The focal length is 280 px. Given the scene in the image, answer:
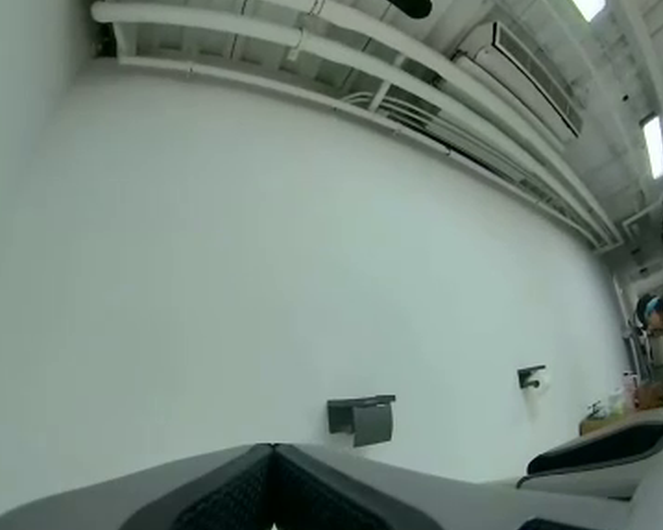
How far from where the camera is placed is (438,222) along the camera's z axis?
4.845ft

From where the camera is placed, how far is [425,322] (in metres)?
1.091

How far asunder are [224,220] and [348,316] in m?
0.517

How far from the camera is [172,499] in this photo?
0.050 meters

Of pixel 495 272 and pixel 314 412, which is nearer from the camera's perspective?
pixel 314 412

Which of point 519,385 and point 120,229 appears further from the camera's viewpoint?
point 519,385

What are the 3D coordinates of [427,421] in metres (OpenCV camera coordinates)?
(0.357, 0.539, 0.883)

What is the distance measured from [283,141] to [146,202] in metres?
0.662

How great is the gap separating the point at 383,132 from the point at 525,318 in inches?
55.04

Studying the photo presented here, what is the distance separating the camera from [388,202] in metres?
1.334

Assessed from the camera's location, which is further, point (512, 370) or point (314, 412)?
point (512, 370)

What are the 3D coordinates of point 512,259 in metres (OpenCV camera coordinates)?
(1.212, -0.064, 1.773)

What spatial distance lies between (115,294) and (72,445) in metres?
0.401

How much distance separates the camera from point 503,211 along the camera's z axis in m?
2.066

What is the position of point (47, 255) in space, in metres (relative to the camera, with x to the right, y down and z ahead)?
(-0.773, -0.057, 0.537)

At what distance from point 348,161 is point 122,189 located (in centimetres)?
97.8

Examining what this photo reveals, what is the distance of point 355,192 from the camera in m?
1.246

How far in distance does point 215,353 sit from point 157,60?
1327mm

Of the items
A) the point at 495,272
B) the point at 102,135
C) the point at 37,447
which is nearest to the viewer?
the point at 37,447

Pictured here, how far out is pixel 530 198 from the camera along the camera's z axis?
2.433 metres

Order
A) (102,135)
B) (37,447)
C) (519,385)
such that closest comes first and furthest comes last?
(37,447), (102,135), (519,385)

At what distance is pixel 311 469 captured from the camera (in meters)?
0.076

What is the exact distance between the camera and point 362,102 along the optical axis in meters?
1.542
